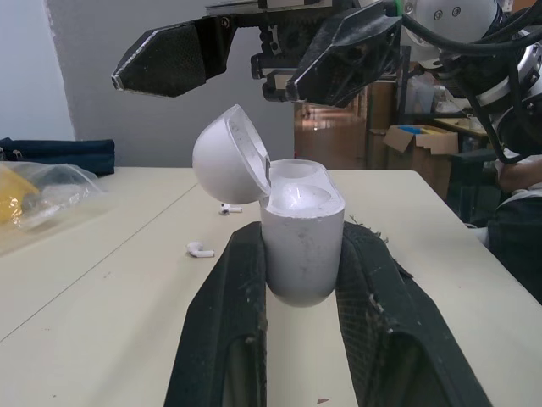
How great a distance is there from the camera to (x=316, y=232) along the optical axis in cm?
7.5

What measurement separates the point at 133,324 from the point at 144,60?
8.05 inches

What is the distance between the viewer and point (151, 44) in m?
0.129

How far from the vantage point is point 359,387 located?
0.228ft

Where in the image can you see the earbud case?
[301,246]

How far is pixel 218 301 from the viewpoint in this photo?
6.5cm

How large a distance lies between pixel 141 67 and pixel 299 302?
0.105m

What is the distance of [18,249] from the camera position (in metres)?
0.371

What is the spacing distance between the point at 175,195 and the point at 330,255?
50.1 centimetres

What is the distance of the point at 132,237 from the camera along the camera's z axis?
399 millimetres

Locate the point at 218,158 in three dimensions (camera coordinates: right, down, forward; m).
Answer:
(-0.012, -0.011, 0.074)

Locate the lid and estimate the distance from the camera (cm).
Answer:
(226, 157), 7.4 cm

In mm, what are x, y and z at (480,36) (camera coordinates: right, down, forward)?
(147, -119, 229)

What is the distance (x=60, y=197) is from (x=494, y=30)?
0.526 m

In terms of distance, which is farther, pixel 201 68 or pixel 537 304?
pixel 537 304

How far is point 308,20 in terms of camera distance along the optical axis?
15.3 cm

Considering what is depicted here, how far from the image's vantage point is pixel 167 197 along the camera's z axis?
53.9 cm

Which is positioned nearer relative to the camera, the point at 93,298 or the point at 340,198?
the point at 340,198

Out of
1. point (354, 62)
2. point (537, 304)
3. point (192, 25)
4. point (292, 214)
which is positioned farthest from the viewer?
point (537, 304)
